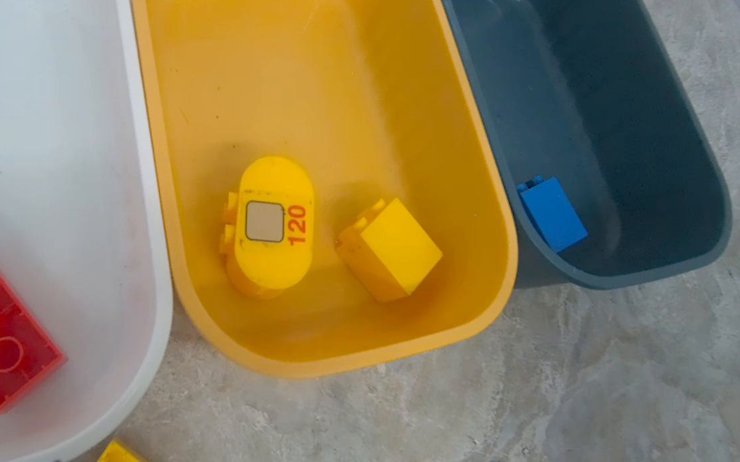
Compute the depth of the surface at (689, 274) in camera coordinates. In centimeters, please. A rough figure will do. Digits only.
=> 40
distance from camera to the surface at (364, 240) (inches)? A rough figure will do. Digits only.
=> 9
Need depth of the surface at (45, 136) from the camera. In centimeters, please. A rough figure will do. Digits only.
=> 20
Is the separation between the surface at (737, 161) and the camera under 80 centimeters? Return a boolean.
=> true
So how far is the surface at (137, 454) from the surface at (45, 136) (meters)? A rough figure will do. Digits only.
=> 0.15
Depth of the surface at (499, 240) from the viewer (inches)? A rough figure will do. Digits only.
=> 9
